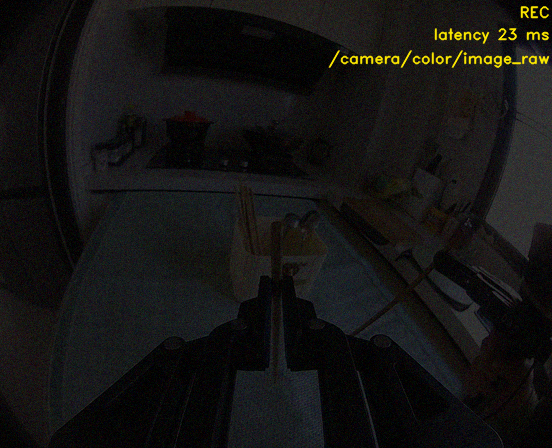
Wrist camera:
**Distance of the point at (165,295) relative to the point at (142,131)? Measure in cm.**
roughly 101.5 cm

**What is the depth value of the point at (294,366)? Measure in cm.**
Close to 6.4 cm.

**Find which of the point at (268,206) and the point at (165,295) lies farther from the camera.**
That would be the point at (268,206).

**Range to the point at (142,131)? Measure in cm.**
Its depth is about 92.6 cm.

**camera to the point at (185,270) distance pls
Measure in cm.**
The point at (185,270) sits about 42.9 cm away.

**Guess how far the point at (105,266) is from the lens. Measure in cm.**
I'd say 36.0 cm.

